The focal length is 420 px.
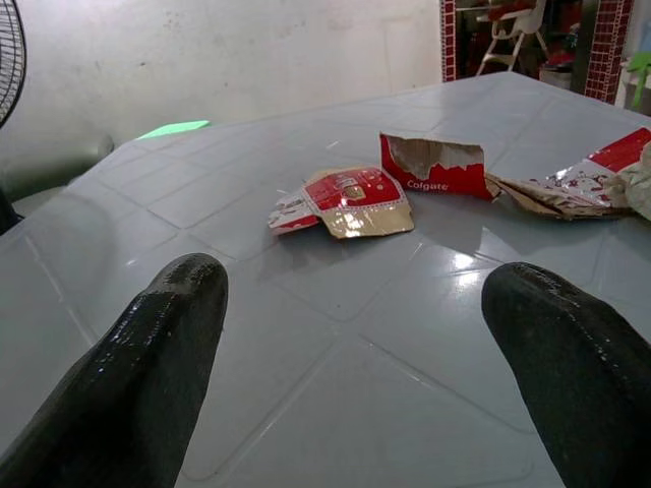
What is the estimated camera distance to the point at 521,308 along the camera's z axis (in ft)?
0.286

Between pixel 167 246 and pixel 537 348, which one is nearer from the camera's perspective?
pixel 537 348

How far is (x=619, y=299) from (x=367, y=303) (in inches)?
5.43

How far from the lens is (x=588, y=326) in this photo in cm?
7.1

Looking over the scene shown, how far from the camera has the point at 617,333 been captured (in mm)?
68

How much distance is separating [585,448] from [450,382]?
129 mm

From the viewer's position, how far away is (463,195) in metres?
0.365

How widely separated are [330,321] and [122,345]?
0.615 ft

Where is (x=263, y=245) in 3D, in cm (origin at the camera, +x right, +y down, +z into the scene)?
(-5.3, 0.3, 34.5)

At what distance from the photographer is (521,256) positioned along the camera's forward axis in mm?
272

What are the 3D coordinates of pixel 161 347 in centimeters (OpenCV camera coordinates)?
(-2.7, 1.7, 6.7)

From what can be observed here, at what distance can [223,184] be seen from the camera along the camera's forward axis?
0.498 metres

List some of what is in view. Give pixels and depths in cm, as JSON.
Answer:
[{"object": "torn Colgate box", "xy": [433, 165], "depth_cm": 35.8}, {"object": "carton", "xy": [346, 200], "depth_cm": 34.9}]

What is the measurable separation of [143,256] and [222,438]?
0.736 ft

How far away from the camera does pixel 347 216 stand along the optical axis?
33.0 centimetres

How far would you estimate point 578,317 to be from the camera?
73mm

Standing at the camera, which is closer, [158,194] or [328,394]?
[328,394]

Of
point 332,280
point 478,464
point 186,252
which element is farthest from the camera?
point 186,252
